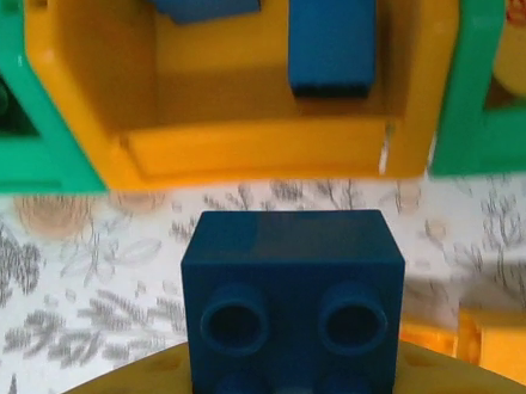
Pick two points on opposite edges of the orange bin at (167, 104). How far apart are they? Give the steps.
Actual size ~ 12.0 cm
Opposite edges: (28, 45), (453, 45)
Size in pixels = 453 - 28 = 425 px
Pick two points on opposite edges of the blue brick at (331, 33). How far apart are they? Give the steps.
Actual size ~ 3.1 cm
Opposite edges: (289, 33), (374, 33)
Size in pixels = 374 - 289 = 85 px
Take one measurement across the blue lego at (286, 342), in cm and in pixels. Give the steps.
Actual size ~ 3.0 cm
Opposite edges: (189, 342), (397, 342)
Size in pixels = 397 - 189 = 208 px
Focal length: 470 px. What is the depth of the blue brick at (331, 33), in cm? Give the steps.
Depth = focal length * actual size / size in pixels = 470 * 3.1 / 85 = 17.1 cm
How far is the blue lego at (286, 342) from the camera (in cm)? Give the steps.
Depth = focal length * actual size / size in pixels = 470 * 3.0 / 208 = 6.8 cm
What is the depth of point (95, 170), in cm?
17.1
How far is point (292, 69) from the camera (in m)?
0.171
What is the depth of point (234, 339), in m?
0.065
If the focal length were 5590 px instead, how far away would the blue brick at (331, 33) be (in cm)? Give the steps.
Depth = focal length * actual size / size in pixels = 5590 * 3.1 / 85 = 203.9 cm
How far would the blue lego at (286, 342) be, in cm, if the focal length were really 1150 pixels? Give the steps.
Depth = focal length * actual size / size in pixels = 1150 * 3.0 / 208 = 16.6 cm
